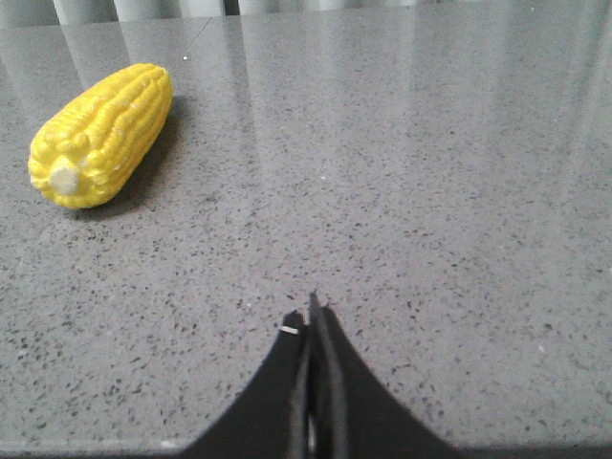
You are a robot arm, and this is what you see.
How far does the camera sit from the spot at pixel <511, 232> in inches? Tell me briefly.

Roughly 8.8 inches from the viewpoint.

Find the depth of the spot at pixel <163, 230>. Use inches. Tell me briefly.

It's roughly 9.5 inches from the lens.

Is the spot at pixel <146, 342> nearer to the point the photo was taken from than the spot at pixel <225, 183>?

Yes.

how far away is the spot at pixel <225, 183> from the spot at pixel <511, 232>
Use inches. Tell me briefly.

It comes to 6.2 inches.

